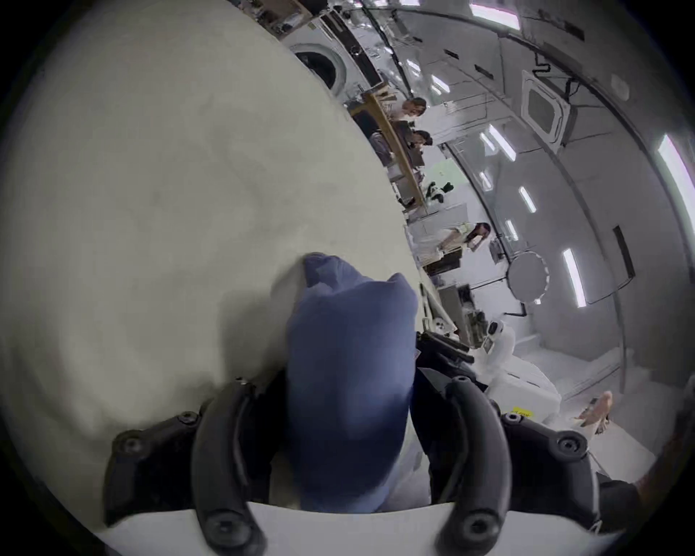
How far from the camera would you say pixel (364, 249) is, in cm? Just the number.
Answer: 28.1
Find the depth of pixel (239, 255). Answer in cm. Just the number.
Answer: 10.1
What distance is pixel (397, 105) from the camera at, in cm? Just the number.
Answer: 167.7
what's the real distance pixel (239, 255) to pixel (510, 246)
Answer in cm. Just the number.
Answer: 879.5
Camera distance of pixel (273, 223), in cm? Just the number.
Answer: 13.4
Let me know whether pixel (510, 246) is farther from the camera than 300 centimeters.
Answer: Yes
